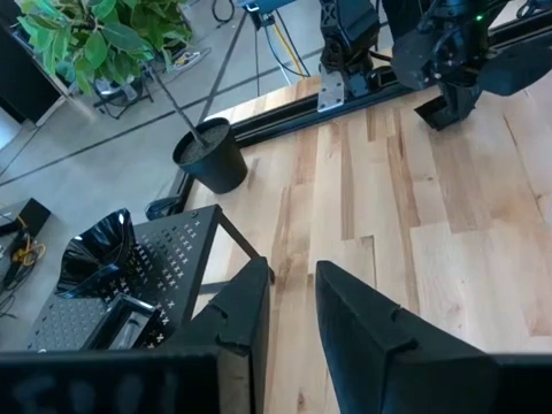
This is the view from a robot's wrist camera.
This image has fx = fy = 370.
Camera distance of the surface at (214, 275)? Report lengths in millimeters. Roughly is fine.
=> about 558 mm
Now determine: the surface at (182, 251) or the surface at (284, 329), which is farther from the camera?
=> the surface at (284, 329)
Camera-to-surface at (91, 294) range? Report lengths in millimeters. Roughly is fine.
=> about 391 mm
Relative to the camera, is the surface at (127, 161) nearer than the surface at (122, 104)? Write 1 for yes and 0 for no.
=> 1
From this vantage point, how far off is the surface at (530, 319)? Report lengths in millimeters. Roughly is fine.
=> about 338 mm
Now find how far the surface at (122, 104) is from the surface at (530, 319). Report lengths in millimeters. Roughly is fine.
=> about 4495 mm
